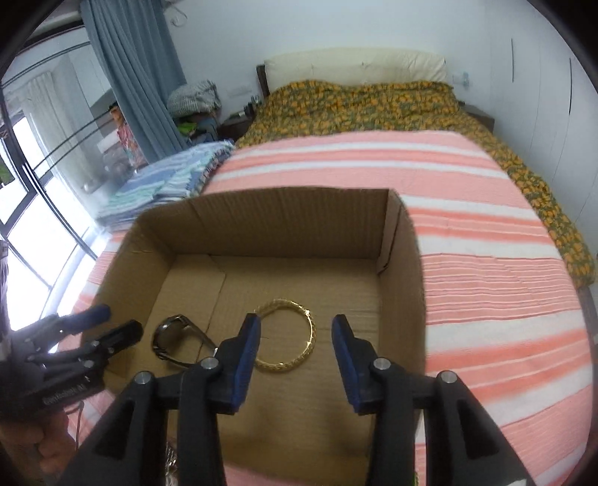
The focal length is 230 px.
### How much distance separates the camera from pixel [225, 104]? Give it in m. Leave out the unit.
1.925

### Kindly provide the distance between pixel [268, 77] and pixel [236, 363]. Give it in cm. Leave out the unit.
225.1

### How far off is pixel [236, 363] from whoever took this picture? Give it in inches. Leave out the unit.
3.1

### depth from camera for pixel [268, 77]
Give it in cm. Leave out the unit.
158.1

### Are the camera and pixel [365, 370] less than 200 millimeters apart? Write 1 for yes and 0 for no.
1

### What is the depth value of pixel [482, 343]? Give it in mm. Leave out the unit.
145

